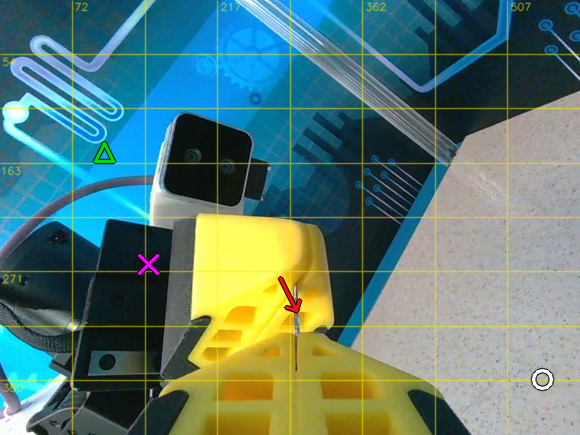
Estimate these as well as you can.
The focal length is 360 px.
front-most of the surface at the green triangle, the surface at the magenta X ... surface at the magenta X
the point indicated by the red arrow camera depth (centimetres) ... 10
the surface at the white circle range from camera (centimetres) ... 35
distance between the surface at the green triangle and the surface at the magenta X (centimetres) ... 62
